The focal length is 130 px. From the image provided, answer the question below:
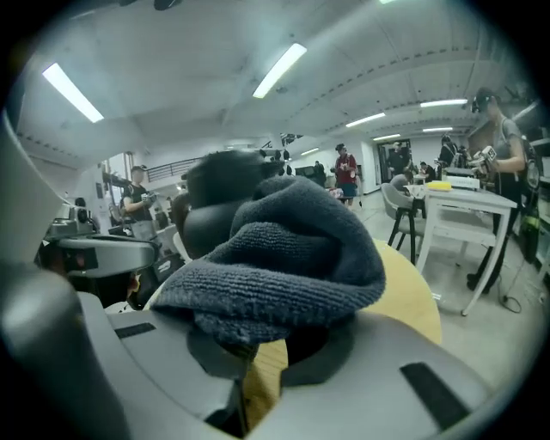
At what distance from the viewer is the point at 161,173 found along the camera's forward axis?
5958 millimetres

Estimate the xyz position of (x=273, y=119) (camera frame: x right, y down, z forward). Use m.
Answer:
(-0.038, -3.069, 3.237)

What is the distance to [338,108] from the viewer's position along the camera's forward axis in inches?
109.48

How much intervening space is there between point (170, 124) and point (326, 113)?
13.712 feet

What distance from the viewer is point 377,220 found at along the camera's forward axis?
2296 millimetres

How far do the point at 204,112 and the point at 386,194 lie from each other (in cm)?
356.7

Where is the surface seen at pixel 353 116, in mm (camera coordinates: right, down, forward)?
(2627, -3583, 3201)

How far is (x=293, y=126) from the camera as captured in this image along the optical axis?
369.2 centimetres

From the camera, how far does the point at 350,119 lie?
136.50 inches

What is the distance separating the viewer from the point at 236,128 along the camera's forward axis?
3.13 metres

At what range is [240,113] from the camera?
8.472ft

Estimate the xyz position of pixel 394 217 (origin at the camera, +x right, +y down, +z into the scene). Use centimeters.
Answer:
(98.6, -4.7, 84.2)

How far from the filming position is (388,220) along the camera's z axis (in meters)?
2.16

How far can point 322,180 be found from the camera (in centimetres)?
179.9
